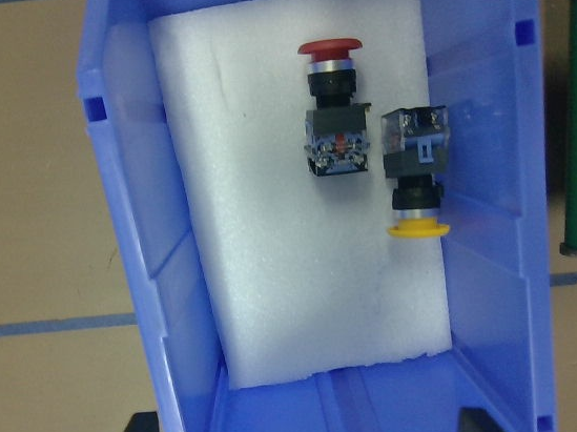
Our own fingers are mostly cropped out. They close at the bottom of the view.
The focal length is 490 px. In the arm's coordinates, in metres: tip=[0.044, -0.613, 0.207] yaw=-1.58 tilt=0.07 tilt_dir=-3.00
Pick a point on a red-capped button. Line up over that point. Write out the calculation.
Red-capped button: pixel (337, 47)
Going straight down, the gripper lands at: (283, 283)
Offset right in the picture ≈ 0.032 m
Offset up in the picture ≈ 0.147 m
Picture right, in the arm's axes = (cos(yaw), sin(yaw)) = (cos(-1.58), sin(-1.58)) = (-0.009, -1.000)
Picture up, in the arm's axes = (-sin(yaw), cos(yaw)) = (1.000, -0.009)
Move = offset right × picture right + offset up × picture up = 0.032 × (-0.009, -1.000) + 0.147 × (1.000, -0.009) = (0.147, -0.033) m
Goal = tip + move = (0.044, -0.613) + (0.147, -0.033) = (0.191, -0.646) m
Distance to move = √(0.147² + (-0.033)²) = 0.151 m
Lined up already (within 0.02 m)? 0.151 ≥ 0.02, so no
